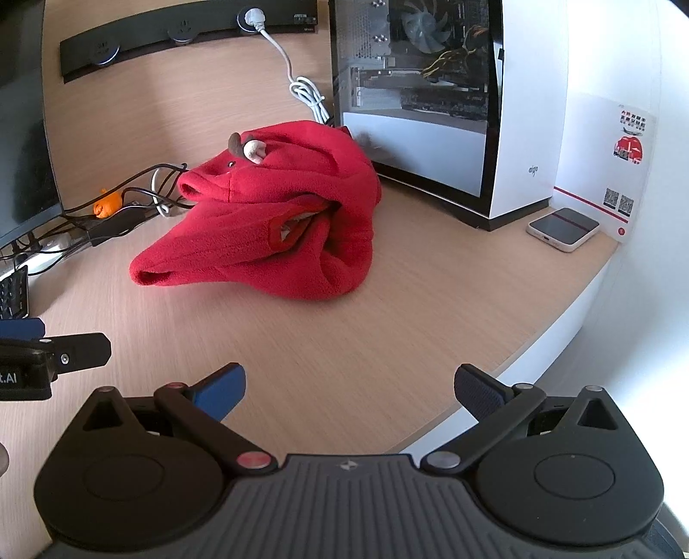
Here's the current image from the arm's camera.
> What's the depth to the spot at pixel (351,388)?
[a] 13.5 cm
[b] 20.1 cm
[b]
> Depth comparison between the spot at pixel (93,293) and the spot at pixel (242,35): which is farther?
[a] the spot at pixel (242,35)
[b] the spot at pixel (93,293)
[a]
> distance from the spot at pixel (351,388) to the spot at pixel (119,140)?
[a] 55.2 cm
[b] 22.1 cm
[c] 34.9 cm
[a]
